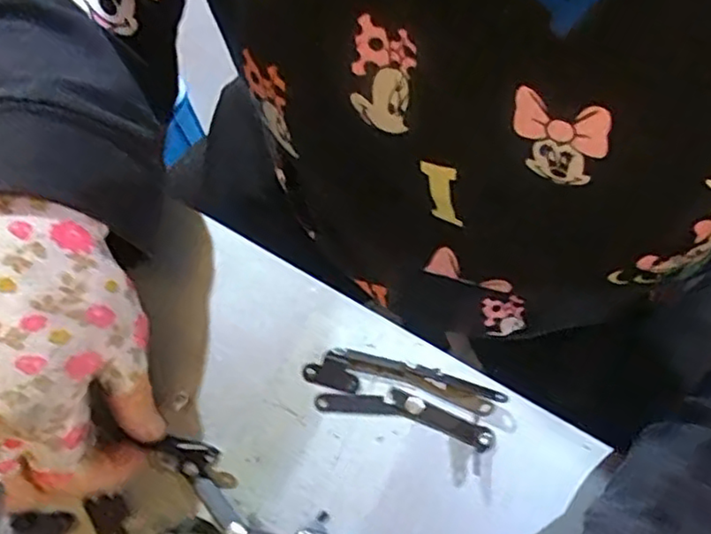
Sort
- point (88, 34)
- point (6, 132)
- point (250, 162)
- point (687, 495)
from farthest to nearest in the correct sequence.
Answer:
point (250, 162) > point (88, 34) > point (6, 132) > point (687, 495)

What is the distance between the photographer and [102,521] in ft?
1.015

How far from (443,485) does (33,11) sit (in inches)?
11.22

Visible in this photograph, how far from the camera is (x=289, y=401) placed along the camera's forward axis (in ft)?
1.067

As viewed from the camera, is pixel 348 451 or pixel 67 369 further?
pixel 348 451

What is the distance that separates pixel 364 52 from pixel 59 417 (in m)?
0.195

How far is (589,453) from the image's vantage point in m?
0.310

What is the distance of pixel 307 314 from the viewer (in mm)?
334

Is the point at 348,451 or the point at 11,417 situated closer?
the point at 11,417

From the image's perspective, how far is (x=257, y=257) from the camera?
1.129ft

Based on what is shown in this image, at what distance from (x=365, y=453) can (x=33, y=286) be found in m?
0.163

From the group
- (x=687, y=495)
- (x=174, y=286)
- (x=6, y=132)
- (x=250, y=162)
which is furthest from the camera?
(x=250, y=162)

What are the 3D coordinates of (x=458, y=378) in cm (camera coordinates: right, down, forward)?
(5.1, 5.5, 31.9)

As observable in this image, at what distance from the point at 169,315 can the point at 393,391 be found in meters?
0.121

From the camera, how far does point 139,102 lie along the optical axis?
30.7 centimetres

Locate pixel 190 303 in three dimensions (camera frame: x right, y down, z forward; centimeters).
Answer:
(-8.6, 1.9, 34.5)

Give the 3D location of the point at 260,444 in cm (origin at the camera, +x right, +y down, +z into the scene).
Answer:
(-4.6, 8.6, 32.0)

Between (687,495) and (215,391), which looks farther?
(215,391)

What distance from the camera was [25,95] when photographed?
10.83 inches

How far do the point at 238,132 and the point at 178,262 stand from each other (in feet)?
0.668

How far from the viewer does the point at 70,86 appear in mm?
285

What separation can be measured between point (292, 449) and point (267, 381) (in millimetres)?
36

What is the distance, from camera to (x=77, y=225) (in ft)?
0.883
